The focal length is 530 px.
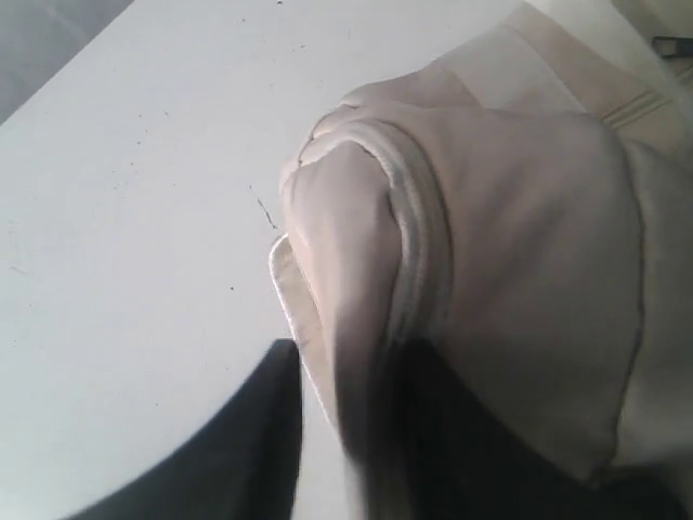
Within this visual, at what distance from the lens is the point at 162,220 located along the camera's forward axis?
41.8cm

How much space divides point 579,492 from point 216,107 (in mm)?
404

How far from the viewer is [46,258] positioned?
1.514ft

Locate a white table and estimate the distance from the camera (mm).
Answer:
[130, 217], 433 mm

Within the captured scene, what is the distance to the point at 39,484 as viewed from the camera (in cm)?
40.4

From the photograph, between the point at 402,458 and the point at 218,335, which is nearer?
the point at 402,458

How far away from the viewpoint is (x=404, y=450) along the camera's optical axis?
11.0 cm

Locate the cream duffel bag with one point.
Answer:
[519,238]

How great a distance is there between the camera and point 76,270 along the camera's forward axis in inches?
17.46

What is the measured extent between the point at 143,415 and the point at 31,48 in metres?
0.39

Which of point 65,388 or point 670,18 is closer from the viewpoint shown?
point 670,18

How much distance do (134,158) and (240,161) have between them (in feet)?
0.35

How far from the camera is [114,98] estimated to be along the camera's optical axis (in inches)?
18.64

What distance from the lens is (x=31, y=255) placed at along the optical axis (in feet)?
1.54

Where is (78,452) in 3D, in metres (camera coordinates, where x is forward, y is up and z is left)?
(0.397, -0.159, 0.196)

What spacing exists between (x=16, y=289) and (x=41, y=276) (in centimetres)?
3.0

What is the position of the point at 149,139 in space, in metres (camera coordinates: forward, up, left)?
(0.445, 0.080, 0.161)

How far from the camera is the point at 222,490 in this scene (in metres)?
0.07
